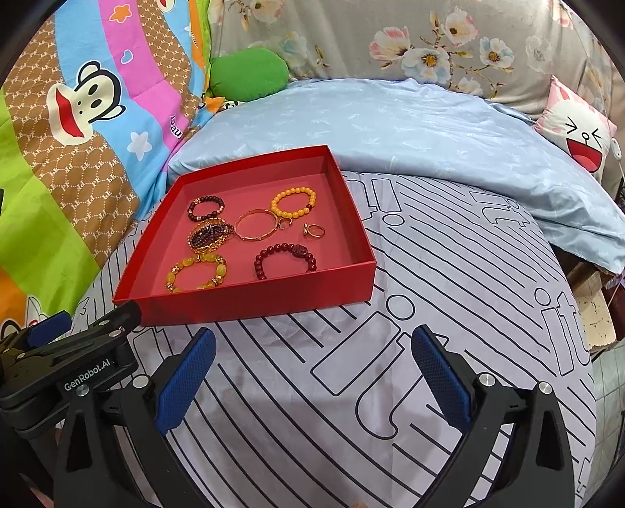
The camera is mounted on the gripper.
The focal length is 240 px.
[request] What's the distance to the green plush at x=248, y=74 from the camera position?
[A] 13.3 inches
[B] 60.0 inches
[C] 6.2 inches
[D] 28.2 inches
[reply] [D] 28.2 inches
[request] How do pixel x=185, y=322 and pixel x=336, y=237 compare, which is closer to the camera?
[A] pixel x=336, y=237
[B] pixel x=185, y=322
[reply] [B] pixel x=185, y=322
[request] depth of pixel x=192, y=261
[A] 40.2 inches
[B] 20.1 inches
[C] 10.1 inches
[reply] [C] 10.1 inches
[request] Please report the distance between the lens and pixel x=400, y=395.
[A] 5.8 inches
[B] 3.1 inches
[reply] [A] 5.8 inches
